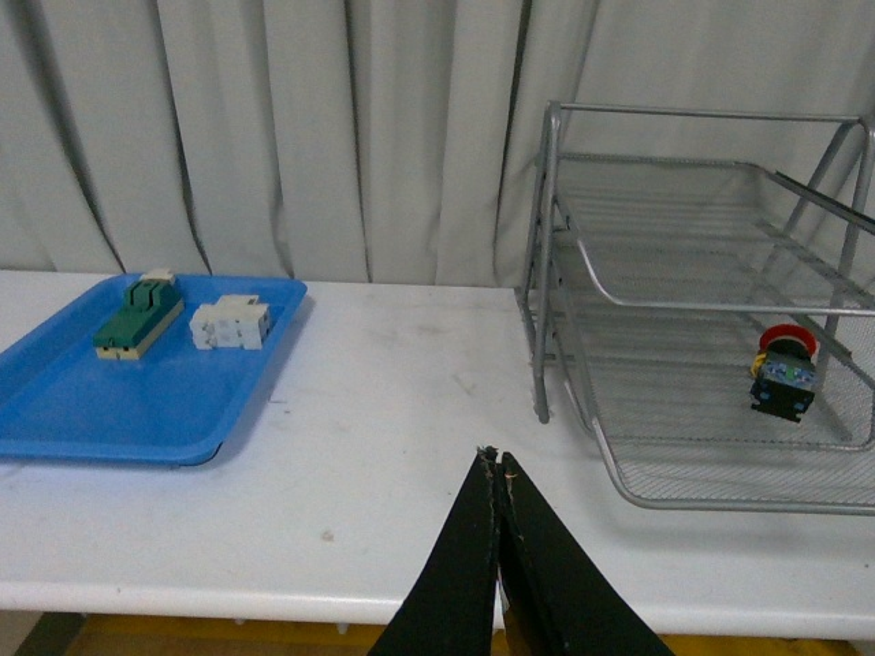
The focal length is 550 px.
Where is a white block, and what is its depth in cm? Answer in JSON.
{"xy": [227, 323], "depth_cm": 60.5}
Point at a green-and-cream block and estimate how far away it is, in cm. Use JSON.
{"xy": [137, 313], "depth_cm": 62.6}
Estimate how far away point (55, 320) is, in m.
0.604
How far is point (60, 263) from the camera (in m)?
0.732
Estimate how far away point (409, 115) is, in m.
0.622
